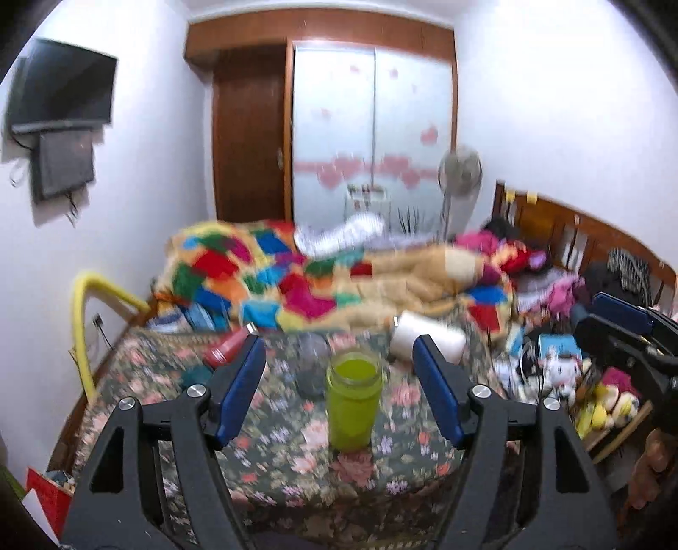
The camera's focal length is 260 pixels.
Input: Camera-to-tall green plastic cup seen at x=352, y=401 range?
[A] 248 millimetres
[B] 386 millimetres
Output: [A] 248 millimetres
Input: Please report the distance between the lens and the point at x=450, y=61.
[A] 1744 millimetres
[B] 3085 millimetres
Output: [A] 1744 millimetres
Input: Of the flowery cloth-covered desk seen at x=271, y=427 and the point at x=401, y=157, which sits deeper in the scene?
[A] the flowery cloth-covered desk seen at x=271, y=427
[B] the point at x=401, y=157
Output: [B] the point at x=401, y=157
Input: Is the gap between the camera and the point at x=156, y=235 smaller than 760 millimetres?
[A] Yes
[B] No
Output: [B] No
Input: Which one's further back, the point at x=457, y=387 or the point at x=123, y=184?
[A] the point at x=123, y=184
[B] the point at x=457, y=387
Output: [A] the point at x=123, y=184
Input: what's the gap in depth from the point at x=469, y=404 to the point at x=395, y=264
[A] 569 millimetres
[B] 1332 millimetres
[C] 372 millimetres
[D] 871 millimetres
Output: [D] 871 millimetres
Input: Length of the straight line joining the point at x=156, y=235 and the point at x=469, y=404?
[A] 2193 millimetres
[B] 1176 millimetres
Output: [A] 2193 millimetres
